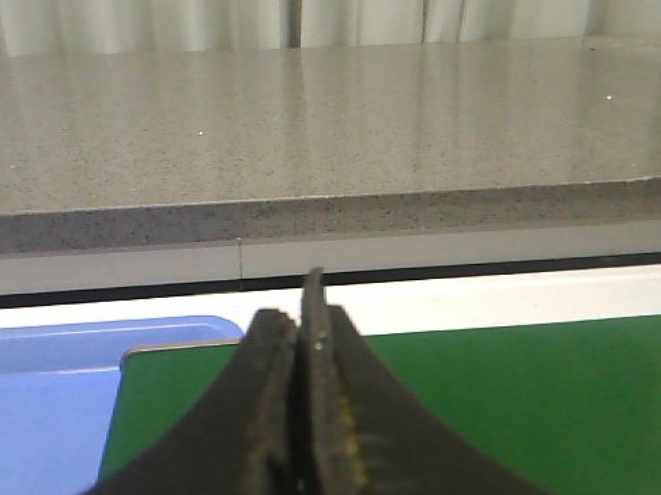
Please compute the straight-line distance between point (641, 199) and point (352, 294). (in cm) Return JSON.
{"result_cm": 28.5}
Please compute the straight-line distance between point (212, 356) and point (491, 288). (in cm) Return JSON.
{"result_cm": 30.7}
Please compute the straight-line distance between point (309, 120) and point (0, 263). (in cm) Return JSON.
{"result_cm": 38.4}
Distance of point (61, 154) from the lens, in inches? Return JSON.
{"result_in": 27.5}
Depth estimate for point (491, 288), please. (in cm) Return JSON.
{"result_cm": 64.3}
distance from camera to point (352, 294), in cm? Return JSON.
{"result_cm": 63.7}
